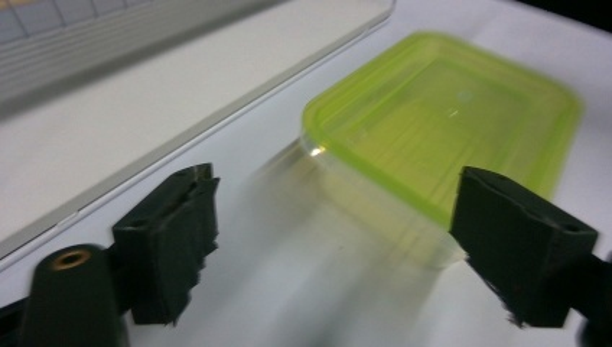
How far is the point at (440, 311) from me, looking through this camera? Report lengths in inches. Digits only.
5.8
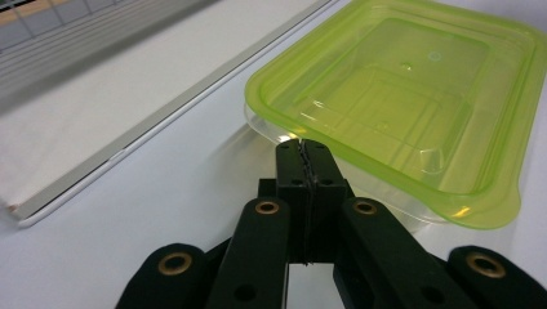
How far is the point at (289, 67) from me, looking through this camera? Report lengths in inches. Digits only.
7.2
